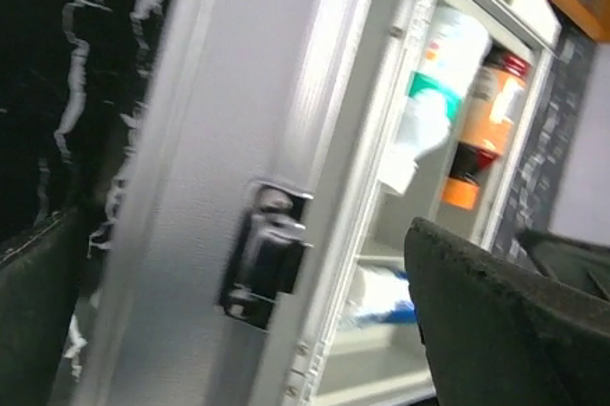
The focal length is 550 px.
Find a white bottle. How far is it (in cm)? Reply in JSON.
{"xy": [457, 45], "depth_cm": 28.6}
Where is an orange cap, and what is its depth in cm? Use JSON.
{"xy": [460, 193], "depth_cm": 34.6}
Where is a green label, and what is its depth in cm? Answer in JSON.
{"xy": [423, 82], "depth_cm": 28.1}
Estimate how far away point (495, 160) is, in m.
0.349
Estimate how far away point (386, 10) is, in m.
0.252
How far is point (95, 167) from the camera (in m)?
0.297
